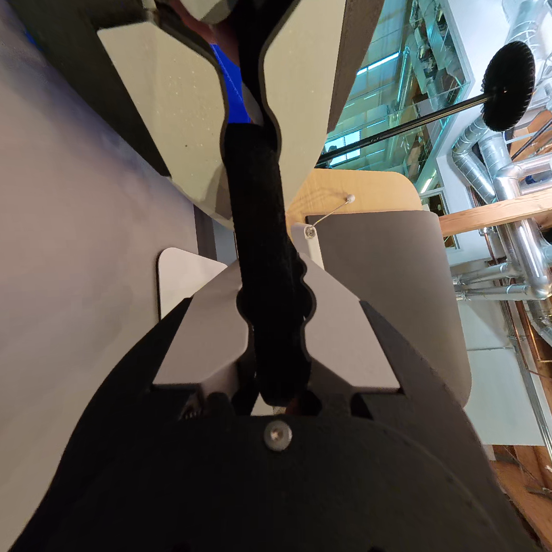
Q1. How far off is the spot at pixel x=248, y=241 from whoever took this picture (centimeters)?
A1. 9.4 centimeters

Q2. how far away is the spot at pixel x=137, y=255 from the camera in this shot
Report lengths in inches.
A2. 9.7 inches

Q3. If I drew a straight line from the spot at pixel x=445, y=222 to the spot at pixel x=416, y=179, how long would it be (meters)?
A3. 3.048 meters

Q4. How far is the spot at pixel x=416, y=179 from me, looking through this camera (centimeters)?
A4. 466.5 centimeters

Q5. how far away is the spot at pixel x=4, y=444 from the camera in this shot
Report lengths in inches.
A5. 5.3 inches

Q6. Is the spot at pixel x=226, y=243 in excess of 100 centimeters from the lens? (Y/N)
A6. N

